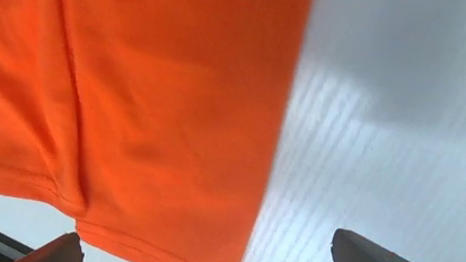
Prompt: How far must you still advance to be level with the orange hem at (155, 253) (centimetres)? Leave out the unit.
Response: 5.1

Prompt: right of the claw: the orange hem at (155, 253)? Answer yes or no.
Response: no

